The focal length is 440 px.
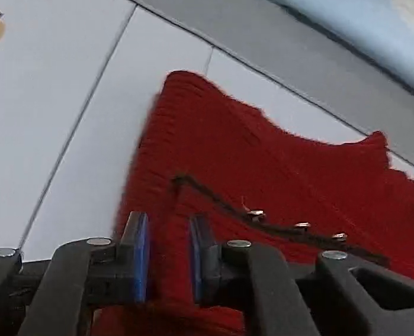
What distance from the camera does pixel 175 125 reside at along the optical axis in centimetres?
26.9

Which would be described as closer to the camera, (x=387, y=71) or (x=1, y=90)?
(x=1, y=90)

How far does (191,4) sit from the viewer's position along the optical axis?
36.5cm

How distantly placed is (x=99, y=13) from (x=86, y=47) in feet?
0.12

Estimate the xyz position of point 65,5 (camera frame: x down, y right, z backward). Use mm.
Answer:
(-115, -101, -290)

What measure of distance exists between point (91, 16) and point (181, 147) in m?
0.12

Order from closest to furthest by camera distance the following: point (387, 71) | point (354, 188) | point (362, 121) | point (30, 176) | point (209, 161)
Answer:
point (30, 176), point (209, 161), point (354, 188), point (362, 121), point (387, 71)

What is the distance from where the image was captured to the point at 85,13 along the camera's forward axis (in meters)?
0.30

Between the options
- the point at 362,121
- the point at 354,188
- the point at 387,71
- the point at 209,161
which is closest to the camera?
the point at 209,161

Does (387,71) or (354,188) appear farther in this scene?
(387,71)

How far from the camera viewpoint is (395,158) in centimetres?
41.7

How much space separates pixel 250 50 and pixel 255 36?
0.072ft

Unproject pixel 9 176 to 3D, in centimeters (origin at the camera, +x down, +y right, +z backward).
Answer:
(0.7, -10.5, -22.0)

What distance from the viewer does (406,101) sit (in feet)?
1.59

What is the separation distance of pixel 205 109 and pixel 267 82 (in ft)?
0.34

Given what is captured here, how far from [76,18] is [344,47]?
30.2 centimetres

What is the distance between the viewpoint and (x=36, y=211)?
0.22 m

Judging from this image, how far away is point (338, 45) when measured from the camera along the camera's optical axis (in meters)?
0.46

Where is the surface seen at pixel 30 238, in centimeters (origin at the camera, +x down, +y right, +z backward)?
(3.8, -8.9, -21.2)

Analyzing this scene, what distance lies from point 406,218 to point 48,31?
32.5 cm

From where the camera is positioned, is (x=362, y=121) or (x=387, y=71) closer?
(x=362, y=121)

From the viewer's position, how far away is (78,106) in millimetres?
261

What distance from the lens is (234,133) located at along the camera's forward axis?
28.3 cm
